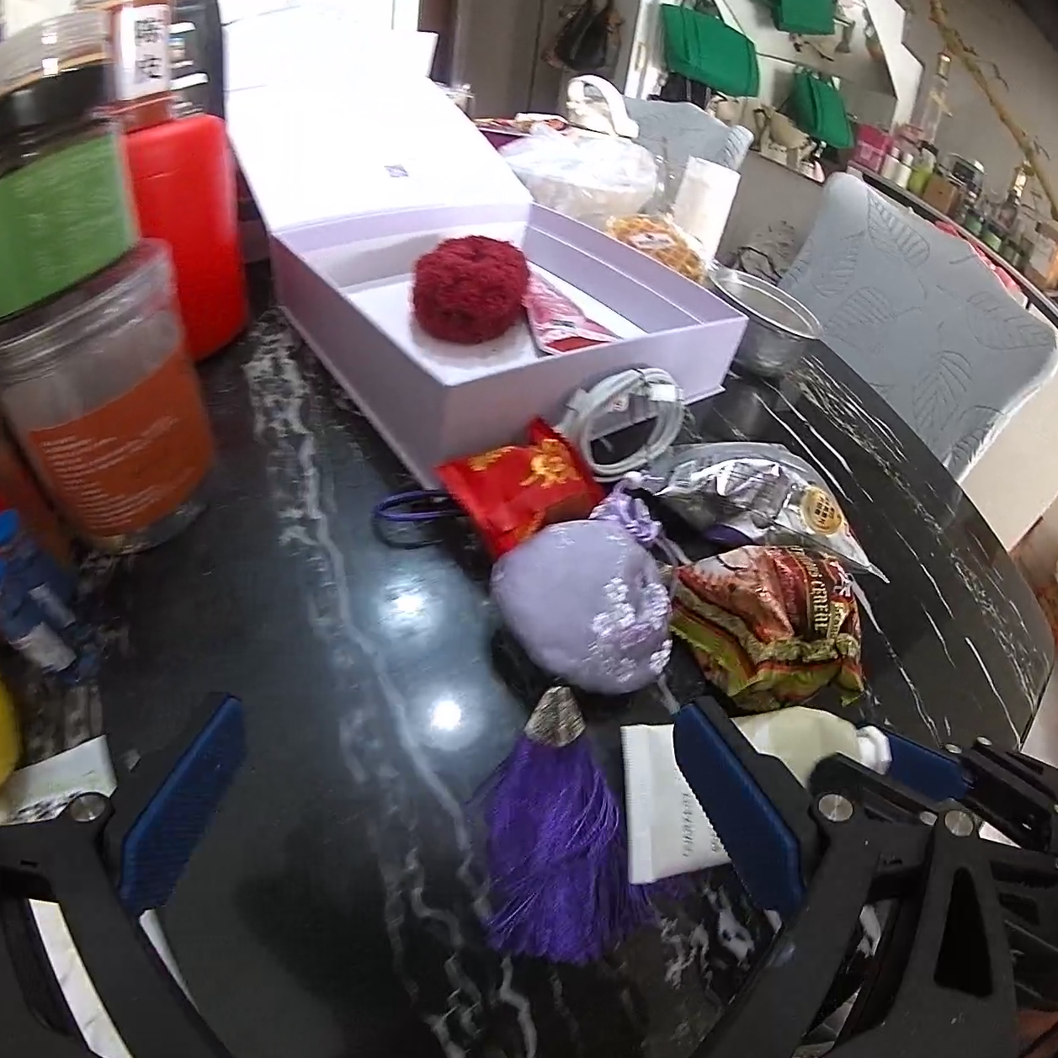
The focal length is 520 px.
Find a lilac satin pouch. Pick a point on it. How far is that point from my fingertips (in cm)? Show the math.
Where the fingertips would meet: at (455, 681), depth ≈ 13.1 cm
Lilac satin pouch: at (582, 594), depth ≈ 15.9 cm
Ahead = object depth - fingertip depth = 15.9 - 13.1 = 2.8 cm
Right of the fingertips ≈ 4.0 cm
Down from the fingertips ≈ -2.0 cm
Total distance = √(ahead² + right² + down²) = √(2.8² + 4.0² + (-2.0)²) = 5.3 cm
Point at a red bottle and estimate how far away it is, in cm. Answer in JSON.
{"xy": [180, 161], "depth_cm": 18.3}
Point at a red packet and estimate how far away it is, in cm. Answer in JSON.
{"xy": [559, 325], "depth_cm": 30.7}
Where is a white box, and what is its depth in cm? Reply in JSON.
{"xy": [358, 199], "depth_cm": 30.7}
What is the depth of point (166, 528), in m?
0.19
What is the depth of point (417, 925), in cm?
12.2
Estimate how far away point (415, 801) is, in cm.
14.7
